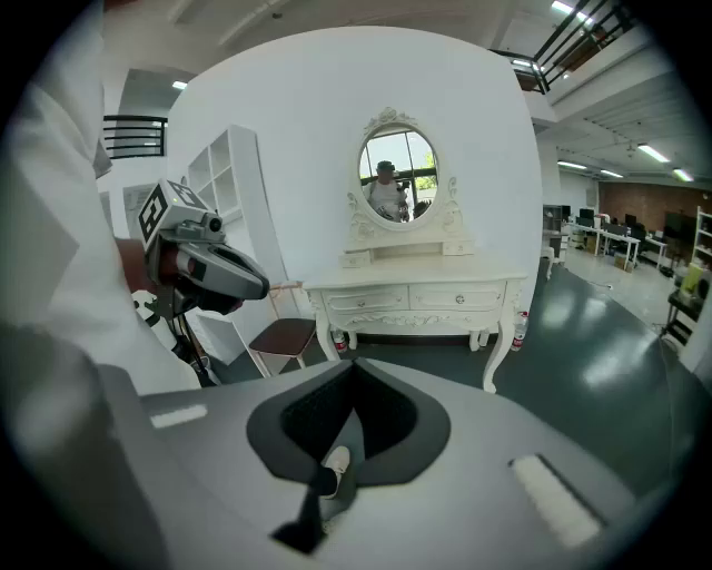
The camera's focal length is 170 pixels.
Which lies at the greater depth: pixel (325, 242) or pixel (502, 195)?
Seen from the camera, of pixel (325, 242) and pixel (502, 195) the further one is pixel (325, 242).

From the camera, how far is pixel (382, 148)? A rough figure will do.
Looking through the camera, pixel (382, 148) is about 83 cm away.

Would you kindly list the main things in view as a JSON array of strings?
["dressing table", "oval mirror", "chair", "white shelf unit", "handheld device with a marker", "bottles", "desks", "monitors", "ceiling lights", "railing", "shoe"]

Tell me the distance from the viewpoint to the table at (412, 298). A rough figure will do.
The camera is separated from the table at (412, 298) by 67 cm.

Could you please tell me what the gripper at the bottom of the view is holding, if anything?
Nothing, it appears empty

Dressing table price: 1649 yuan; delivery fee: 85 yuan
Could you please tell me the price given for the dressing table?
1649 yuan

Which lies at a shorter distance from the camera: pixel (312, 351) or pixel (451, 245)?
Between pixel (312, 351) and pixel (451, 245), the one that comes first in depth is pixel (451, 245).

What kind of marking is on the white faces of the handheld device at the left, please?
Black-and-white square marker patterns

